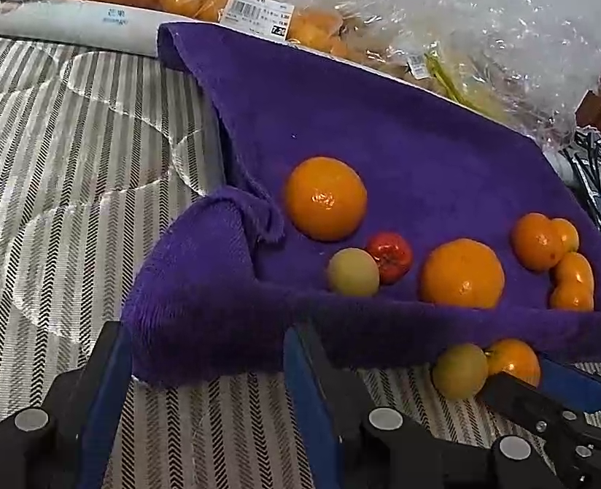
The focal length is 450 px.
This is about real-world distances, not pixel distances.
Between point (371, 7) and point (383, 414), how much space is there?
38.8 centimetres

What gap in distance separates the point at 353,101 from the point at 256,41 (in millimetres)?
84

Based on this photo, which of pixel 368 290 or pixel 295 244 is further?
pixel 295 244

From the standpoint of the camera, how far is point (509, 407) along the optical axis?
182mm

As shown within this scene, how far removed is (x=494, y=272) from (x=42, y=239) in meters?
0.207

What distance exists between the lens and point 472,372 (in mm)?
187

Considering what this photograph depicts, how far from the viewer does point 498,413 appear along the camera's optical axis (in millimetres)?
207

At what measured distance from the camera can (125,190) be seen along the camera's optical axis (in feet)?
0.650

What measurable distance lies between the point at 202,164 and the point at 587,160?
0.478 meters

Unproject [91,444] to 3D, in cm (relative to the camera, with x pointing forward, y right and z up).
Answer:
(7.3, -3.8, -3.9)

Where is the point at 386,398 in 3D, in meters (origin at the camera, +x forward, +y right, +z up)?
(0.186, 0.040, -0.066)

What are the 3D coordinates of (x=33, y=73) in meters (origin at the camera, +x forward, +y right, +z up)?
(0.225, -0.160, 0.106)

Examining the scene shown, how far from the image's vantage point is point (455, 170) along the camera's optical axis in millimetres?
344

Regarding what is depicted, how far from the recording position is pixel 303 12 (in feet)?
1.157

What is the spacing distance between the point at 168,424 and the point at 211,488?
0.027 metres

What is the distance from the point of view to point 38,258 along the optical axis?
0.156m

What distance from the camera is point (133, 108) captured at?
0.239 meters

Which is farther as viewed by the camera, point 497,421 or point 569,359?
point 569,359

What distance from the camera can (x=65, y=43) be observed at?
25.4cm

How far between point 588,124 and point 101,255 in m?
0.813

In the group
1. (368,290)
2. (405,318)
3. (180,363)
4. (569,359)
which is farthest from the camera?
(569,359)

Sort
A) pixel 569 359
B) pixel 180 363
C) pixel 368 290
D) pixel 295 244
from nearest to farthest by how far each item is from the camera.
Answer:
pixel 180 363
pixel 368 290
pixel 295 244
pixel 569 359

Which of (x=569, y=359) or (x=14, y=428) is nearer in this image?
(x=14, y=428)
